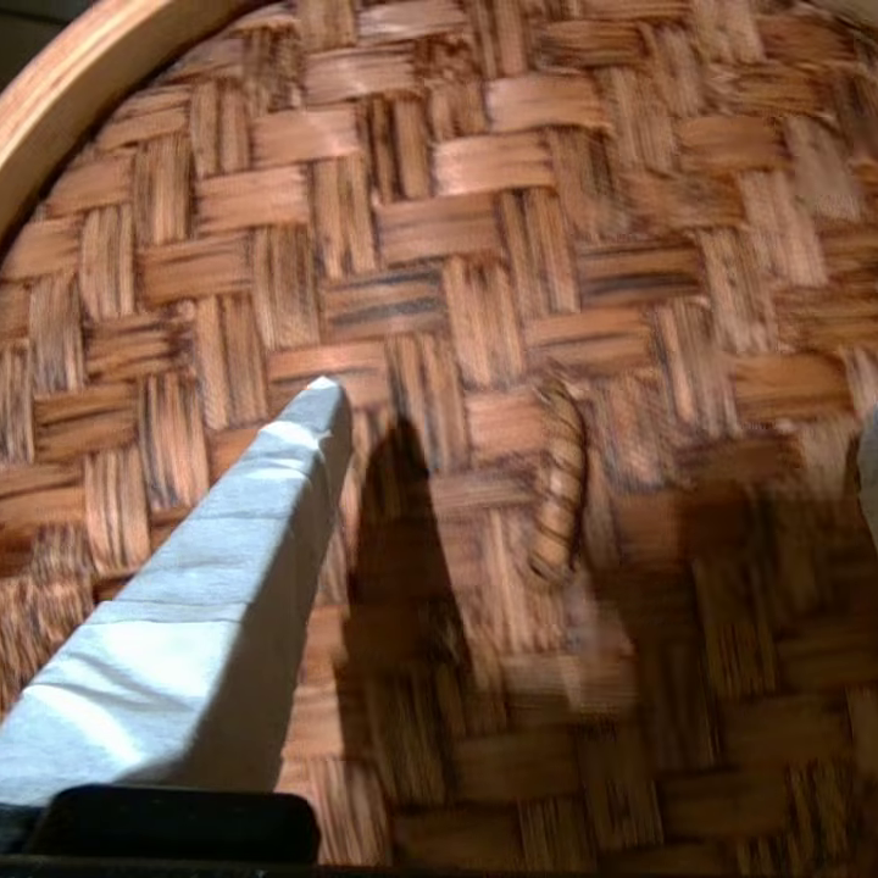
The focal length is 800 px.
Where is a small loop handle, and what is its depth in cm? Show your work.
Position in the image: (560, 488)
Endpoints: (552, 591), (564, 384)
Apparent size = sqrt((564 - 552)**2 + (591 - 384)**2) = 207 px
Actual size ~ 4.0 cm
Depth = focal length * actual size / apparent size = 800 * 4.0 / 207 = 15.5 cm
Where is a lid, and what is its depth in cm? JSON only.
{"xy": [542, 183], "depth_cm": 16.3}
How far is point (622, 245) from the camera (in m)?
0.160
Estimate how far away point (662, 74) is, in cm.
17.0
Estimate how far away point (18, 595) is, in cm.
15.9
